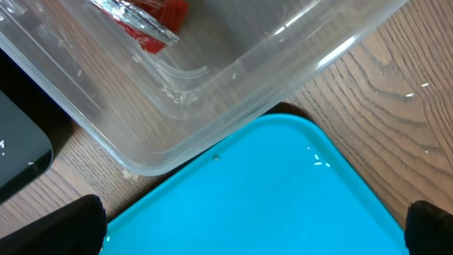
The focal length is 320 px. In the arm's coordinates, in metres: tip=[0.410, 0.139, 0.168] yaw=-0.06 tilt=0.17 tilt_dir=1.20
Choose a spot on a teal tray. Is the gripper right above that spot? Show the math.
Teal tray: at (267, 210)
Spot straight below the gripper: (246, 80)
Error right in the picture ≈ 0.021 m
Error up in the picture ≈ -0.126 m
Picture right, in the arm's axes = (cos(yaw), sin(yaw)) = (cos(-0.06), sin(-0.06)) = (0.998, -0.060)
Picture up, in the arm's axes = (-sin(yaw), cos(yaw)) = (0.060, 0.998)
Move = error right * picture right + error up * picture up = 0.021 * (0.998, -0.060) + (-0.126) * (0.060, 0.998) = (0.013, -0.127) m
Target = tip + move = (0.410, 0.139) + (0.013, -0.127) = (0.423, 0.012) m
Distance to move = sqrt(0.013^2 + (-0.127)^2) = 0.128 m
Lined up (within 0.02 m)? 0.128 >= 0.02, so no
